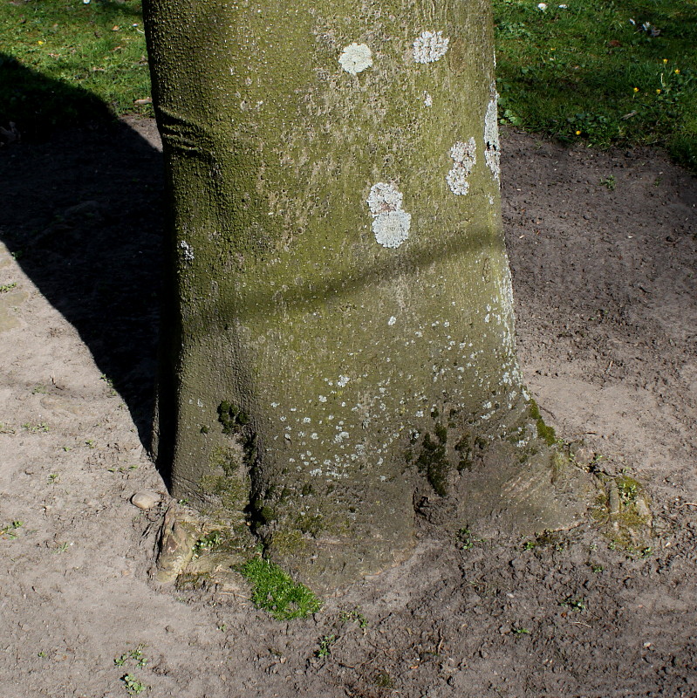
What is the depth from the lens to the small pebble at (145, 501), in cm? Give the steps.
Edge pixels: (131, 497), (159, 502)
Actual size across the view ≈ 11.7 cm
Size in the image = √((159 − 131)² + (502 − 497)²) = 28 px
Focal length ≈ 750 px
Distance = focal length × actual size ÷ size in the image = 750 × 11.7 ÷ 28 = 313.4 cm
